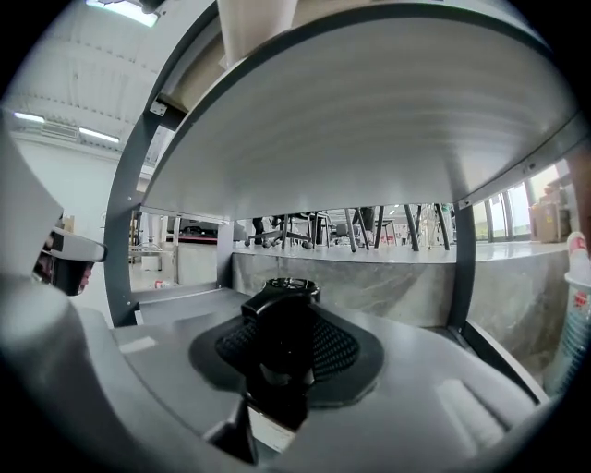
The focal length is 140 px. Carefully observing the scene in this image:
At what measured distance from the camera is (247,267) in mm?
442

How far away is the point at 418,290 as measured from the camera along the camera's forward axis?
215 millimetres

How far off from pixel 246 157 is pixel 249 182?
5.7cm

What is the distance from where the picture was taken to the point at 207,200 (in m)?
0.233

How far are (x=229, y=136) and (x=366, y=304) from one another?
35.7 centimetres

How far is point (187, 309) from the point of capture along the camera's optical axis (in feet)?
0.847

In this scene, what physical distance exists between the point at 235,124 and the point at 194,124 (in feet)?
0.093

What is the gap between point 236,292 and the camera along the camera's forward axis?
424 millimetres

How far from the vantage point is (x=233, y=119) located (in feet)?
0.230

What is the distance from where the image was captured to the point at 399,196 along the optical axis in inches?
7.57

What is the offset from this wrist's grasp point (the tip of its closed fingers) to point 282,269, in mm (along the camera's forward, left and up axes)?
(271, 24, -46)

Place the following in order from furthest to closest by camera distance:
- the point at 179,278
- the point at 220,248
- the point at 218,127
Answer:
the point at 179,278 → the point at 220,248 → the point at 218,127

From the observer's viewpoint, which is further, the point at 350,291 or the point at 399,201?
the point at 350,291

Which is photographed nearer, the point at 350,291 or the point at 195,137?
the point at 195,137

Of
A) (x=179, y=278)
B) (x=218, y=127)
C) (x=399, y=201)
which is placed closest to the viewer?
(x=218, y=127)

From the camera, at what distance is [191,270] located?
687 mm

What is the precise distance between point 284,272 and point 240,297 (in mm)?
164

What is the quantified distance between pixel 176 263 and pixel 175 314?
2.643 ft

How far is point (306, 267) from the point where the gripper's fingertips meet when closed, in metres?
0.241

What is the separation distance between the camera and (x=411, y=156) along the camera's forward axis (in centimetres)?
9.4

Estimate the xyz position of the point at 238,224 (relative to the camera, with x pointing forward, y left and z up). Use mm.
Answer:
(1644, 668, 106)

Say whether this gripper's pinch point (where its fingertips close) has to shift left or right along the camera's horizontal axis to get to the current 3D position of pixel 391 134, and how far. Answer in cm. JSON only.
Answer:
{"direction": "right", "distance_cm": 7.8}

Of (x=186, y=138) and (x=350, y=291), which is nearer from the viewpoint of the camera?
(x=186, y=138)

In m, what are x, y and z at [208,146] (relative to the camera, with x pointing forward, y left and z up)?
(0.093, 0.070, 0.071)

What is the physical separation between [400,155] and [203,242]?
1.527m

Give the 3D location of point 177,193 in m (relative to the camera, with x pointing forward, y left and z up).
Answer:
(0.186, 0.189, 0.066)

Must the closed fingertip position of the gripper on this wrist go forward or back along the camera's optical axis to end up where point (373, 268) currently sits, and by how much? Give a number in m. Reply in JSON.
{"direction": "forward", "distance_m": 0.160}
